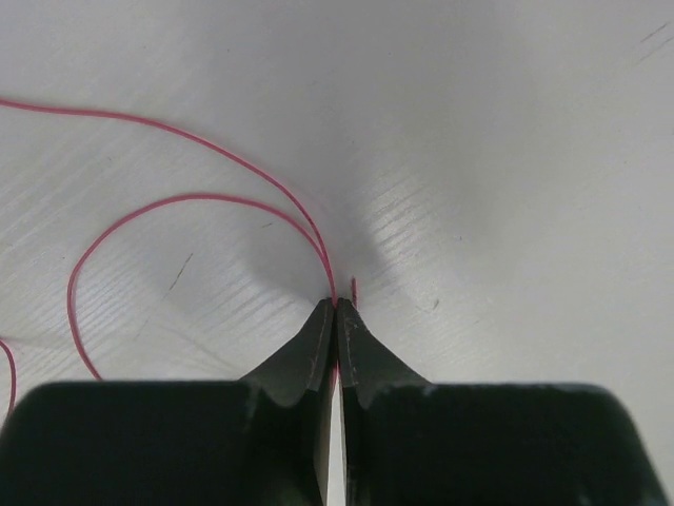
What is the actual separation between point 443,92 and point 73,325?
14.9 cm

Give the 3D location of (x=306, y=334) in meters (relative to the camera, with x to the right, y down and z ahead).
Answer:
(-0.008, 0.019, 0.105)

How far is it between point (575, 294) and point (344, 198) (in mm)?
98

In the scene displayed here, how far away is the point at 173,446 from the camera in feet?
0.098

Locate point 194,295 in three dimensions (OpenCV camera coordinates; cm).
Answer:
(-5.1, 1.3, 14.6)

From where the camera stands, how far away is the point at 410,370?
8.4 centimetres

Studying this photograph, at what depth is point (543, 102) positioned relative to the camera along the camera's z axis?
12.5cm

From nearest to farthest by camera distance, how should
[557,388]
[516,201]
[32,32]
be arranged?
[557,388], [32,32], [516,201]

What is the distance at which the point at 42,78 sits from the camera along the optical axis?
0.368 ft

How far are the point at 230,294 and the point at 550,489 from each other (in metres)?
0.131

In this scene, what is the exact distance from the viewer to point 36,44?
109 millimetres

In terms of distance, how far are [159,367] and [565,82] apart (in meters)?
0.171

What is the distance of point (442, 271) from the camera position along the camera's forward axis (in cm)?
14.9

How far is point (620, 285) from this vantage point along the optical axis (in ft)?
0.518

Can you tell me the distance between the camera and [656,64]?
0.400ft

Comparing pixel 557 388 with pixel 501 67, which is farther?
pixel 501 67

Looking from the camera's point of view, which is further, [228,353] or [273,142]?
[228,353]

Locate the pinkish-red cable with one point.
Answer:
(190, 196)
